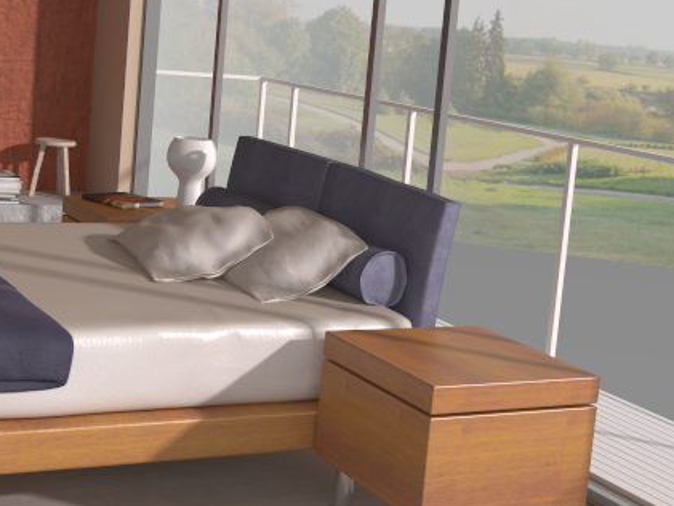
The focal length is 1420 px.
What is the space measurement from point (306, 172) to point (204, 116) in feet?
67.3

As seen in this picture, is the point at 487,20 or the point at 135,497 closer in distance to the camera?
the point at 135,497

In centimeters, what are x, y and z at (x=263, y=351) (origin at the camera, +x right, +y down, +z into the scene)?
(-22, 30, 433)

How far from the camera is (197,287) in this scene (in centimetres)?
476

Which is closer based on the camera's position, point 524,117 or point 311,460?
point 311,460

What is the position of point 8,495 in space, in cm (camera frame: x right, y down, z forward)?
(-98, 73, 431)

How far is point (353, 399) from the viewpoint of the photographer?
4.15 metres

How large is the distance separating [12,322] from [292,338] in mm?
858

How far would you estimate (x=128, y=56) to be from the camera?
27.0 ft

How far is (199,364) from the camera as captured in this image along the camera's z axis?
4.23 m

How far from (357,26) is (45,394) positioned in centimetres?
2141

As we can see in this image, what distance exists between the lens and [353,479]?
4.16m

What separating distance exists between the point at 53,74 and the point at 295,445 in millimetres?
4837

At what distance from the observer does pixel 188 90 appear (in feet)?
84.4

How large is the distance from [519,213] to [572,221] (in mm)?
930

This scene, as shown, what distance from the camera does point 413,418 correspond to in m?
3.86

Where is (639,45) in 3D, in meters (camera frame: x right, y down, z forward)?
(5.17, -3.54, 24.01)

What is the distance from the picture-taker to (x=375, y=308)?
15.4 ft

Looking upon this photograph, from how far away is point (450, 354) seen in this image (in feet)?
13.6

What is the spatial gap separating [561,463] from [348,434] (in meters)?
0.63

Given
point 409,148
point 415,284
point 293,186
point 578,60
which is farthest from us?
point 578,60

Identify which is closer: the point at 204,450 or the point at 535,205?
the point at 204,450

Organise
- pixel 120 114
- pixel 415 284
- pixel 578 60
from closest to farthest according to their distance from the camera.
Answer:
pixel 415 284
pixel 120 114
pixel 578 60
